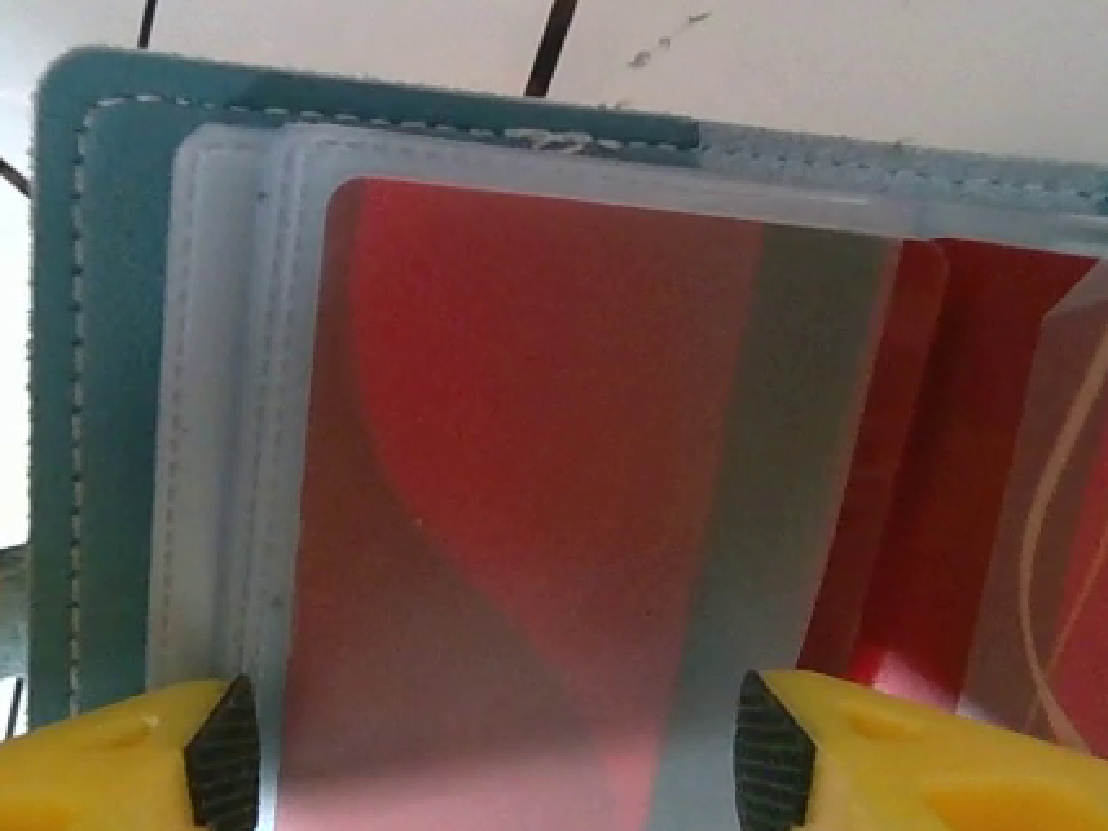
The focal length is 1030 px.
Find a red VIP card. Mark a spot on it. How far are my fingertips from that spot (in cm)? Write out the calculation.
Where the fingertips would meet: at (495, 730), depth ≈ 9.3 cm
Red VIP card: at (586, 412), depth ≈ 8.4 cm
Forward = object depth − fingertip depth = 8.4 − 9.3 = -0.9 cm
Right of the fingertips ≈ 0.7 cm
Down from the fingertips ≈ -2.9 cm
Distance = √(forward² + right² + down²) = √((-0.9)² + 0.7² + (-2.9)²) = 3.1 cm
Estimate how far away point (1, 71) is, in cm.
24.7
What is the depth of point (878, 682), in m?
0.102
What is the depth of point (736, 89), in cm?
12.2
